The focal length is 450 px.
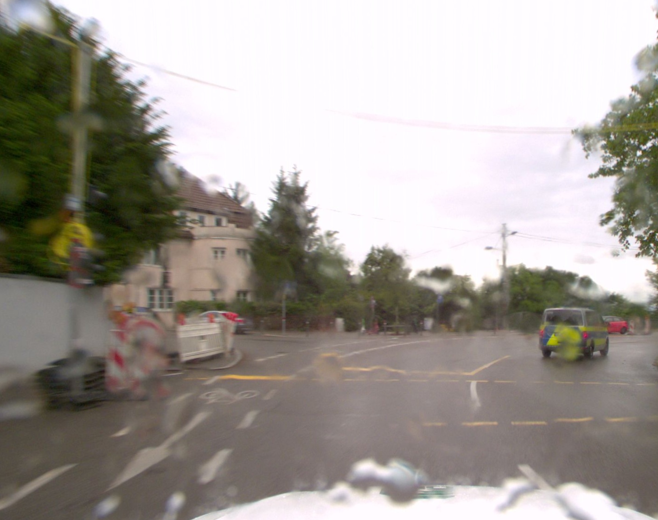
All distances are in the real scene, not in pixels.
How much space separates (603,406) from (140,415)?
747cm

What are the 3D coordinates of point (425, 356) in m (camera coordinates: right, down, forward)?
(3.56, 3.44, 15.83)

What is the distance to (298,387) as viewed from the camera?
9.35 m

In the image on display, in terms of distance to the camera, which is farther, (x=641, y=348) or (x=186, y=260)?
(x=186, y=260)

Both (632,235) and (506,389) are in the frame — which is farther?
(632,235)

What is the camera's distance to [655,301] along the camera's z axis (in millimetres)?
43707

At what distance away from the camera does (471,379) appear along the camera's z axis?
10349 millimetres

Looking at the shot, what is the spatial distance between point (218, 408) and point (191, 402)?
0.78 m

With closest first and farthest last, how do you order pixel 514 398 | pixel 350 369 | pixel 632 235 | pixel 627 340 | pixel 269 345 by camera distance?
pixel 514 398 → pixel 350 369 → pixel 632 235 → pixel 269 345 → pixel 627 340

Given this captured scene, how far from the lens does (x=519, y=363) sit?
13.8 m

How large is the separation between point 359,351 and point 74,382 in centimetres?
1028

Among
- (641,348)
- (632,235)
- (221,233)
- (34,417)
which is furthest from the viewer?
(221,233)

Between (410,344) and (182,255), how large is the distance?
71.1ft

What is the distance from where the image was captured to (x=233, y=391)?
8.87 metres

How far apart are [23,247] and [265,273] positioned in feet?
80.3

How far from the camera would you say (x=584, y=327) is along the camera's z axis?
1461 cm

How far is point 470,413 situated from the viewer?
6.59 m

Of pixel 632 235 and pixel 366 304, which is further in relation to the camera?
pixel 366 304

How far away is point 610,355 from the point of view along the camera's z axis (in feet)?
57.0

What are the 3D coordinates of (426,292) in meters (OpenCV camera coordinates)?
(9.35, 2.97, 41.55)

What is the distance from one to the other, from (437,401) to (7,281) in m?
8.59

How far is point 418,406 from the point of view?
23.7 feet

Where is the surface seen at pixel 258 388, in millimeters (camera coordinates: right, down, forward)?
(-1377, 2576, 9304)
